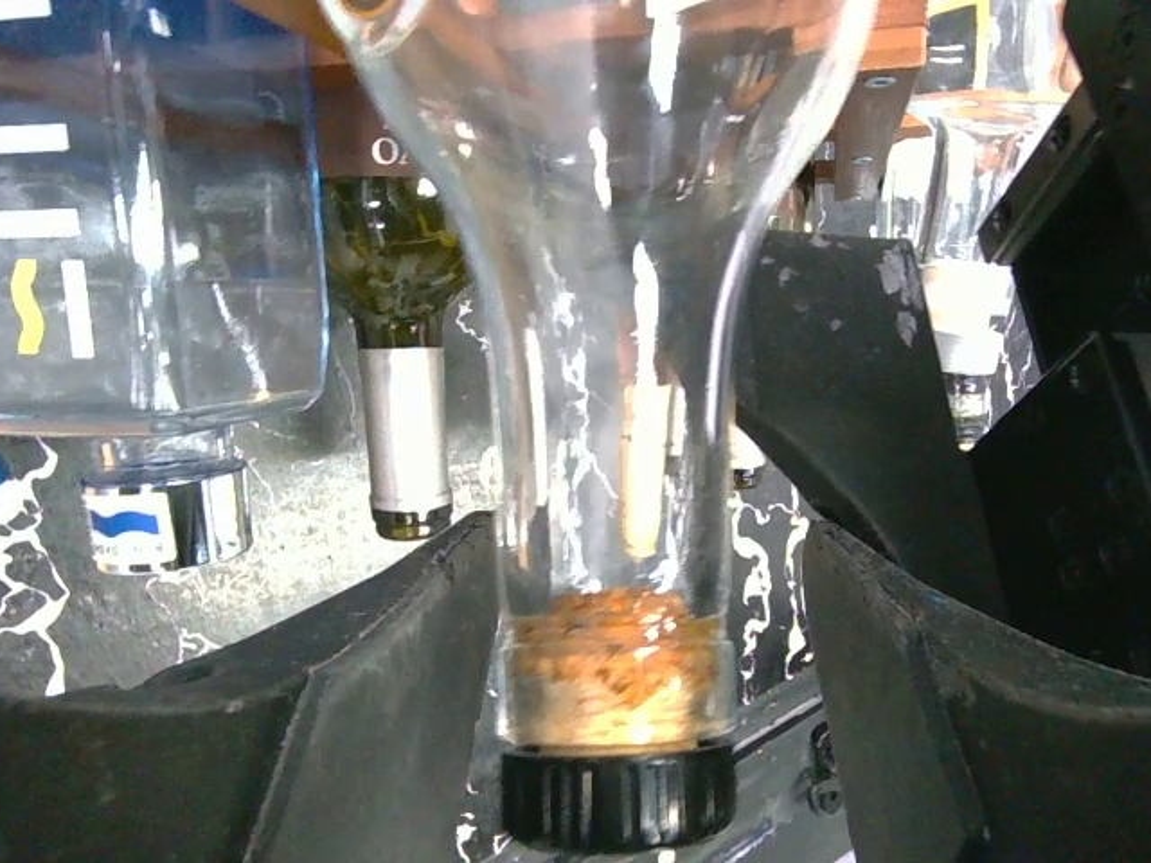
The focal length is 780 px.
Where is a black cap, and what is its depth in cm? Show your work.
Location: (615, 804)
Edges: (502, 802), (736, 796)
Apparent span = sqrt((736 - 502)^2 + (802 - 796)^2) = 234 px
True span ≈ 3.3 cm
Distance = focal length * true span / apparent span = 780 * 3.3 / 234 = 11.0 cm
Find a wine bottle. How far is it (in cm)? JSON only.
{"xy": [398, 277], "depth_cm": 25.8}
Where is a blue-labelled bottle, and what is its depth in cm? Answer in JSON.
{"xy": [123, 297], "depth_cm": 14.9}
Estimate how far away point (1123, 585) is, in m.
0.11
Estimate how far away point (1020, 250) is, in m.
0.14
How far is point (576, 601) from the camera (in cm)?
10.8
